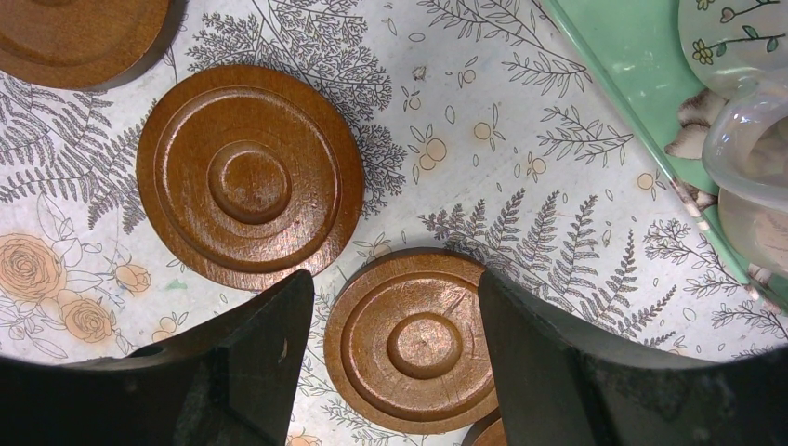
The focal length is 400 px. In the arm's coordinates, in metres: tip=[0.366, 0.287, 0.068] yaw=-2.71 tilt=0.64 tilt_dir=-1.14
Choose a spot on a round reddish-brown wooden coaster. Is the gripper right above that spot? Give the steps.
Round reddish-brown wooden coaster: pixel (250, 174)
Going straight down, the gripper lands at: (397, 234)
Offset right in the picture ≈ -0.072 m
Offset up in the picture ≈ 0.033 m
Picture right, in the arm's axes = (cos(yaw), sin(yaw)) = (cos(-2.71), sin(-2.71)) = (-0.908, -0.418)
Picture up, in the arm's axes = (-sin(yaw), cos(yaw)) = (0.418, -0.908)
Move = offset right × picture right + offset up × picture up = -0.072 × (-0.908, -0.418) + 0.033 × (0.418, -0.908) = (0.079, 0.000) m
Target = tip + move = (0.366, 0.287) + (0.079, 0.000) = (0.445, 0.287) m
Distance to move = √(0.079² + 0.000²) = 0.079 m
Lined up (within 0.02 m)? 0.079 ≥ 0.02, so no
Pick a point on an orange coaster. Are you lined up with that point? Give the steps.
Orange coaster: pixel (77, 44)
Going straight down, the gripper lands at: (397, 234)
Offset right in the picture ≈ -0.141 m
Offset up in the picture ≈ 0.093 m
Picture right, in the arm's axes = (cos(yaw), sin(yaw)) = (cos(-2.71), sin(-2.71)) = (-0.908, -0.418)
Picture up, in the arm's axes = (-sin(yaw), cos(yaw)) = (0.418, -0.908)
Move = offset right × picture right + offset up × picture up = -0.141 × (-0.908, -0.418) + 0.093 × (0.418, -0.908) = (0.167, -0.026) m
Target = tip + move = (0.366, 0.287) + (0.167, -0.026) = (0.533, 0.261) m
Distance to move = √(0.167² + (-0.026)²) = 0.169 m
Lined up (within 0.02 m)? 0.169 ≥ 0.02, so no
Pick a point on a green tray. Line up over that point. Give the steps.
Green tray: pixel (622, 37)
Going straight down, the gripper lands at: (397, 234)
Offset right in the picture ≈ 0.105 m
Offset up in the picture ≈ 0.094 m
Picture right, in the arm's axes = (cos(yaw), sin(yaw)) = (cos(-2.71), sin(-2.71)) = (-0.908, -0.418)
Picture up, in the arm's axes = (-sin(yaw), cos(yaw)) = (0.418, -0.908)
Move = offset right × picture right + offset up × picture up = 0.105 × (-0.908, -0.418) + 0.094 × (0.418, -0.908) = (-0.056, -0.129) m
Target = tip + move = (0.366, 0.287) + (-0.056, -0.129) = (0.310, 0.158) m
Distance to move = √((-0.056)² + (-0.129)²) = 0.141 m
Lined up to begin with (within 0.02 m)? 0.141 ≥ 0.02, so no
